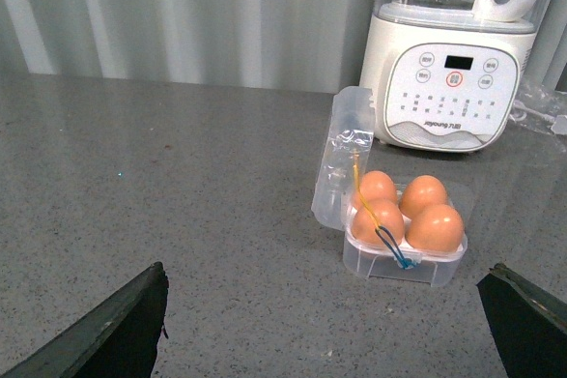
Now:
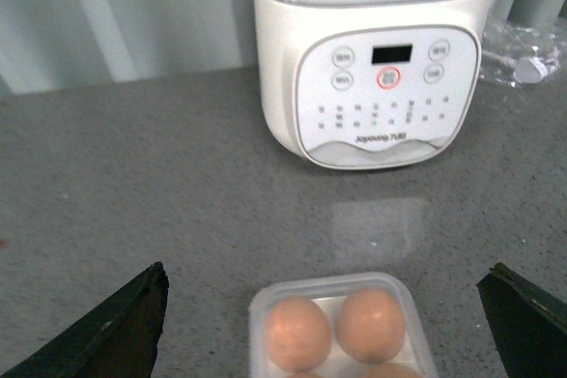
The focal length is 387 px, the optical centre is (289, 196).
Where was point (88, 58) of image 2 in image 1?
[230, 67]
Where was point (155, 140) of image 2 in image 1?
[272, 118]
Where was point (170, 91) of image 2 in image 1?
[284, 97]
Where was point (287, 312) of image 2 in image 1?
[373, 174]
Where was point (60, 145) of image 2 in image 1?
[205, 110]
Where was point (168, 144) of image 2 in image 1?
[282, 121]
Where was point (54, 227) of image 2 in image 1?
[203, 145]
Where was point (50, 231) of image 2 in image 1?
[200, 146]
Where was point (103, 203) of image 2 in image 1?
[236, 140]
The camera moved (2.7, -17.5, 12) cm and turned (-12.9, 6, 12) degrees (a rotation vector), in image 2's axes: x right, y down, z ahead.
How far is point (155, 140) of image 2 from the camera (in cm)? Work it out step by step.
Match in image 1: (272, 118)
Lens distortion: small
Without the rotation = (272, 118) rotated by (12.9, -6, -12) degrees = (201, 31)
Disparity in y = 31 - 140 = -109 px
Pixels from centre = 31 - 196 = -165 px
Depth = (focal length * move down - pixels from centre * move ahead) / disparity = (387 * (-17.5) - (-165) * 12) / (-109) = (-6772.5 - (-1980)) / (-109) = -4792.5 / (-109) = 44.0 cm
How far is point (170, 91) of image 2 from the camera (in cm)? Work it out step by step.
Match in image 1: (284, 97)
Lens distortion: small
Without the rotation = (284, 97) rotated by (12.9, -6, -12) degrees = (209, 4)
Disparity in y = 4 - 91 = -87 px
Pixels from centre = 4 - 196 = -192 px
Depth = (focal length * move down - pixels from centre * move ahead) / disparity = (387 * (-17.5) - (-192) * 12) / (-87) = (-6772.5 - (-2304)) / (-87) = -4468.5 / (-87) = 51.4 cm
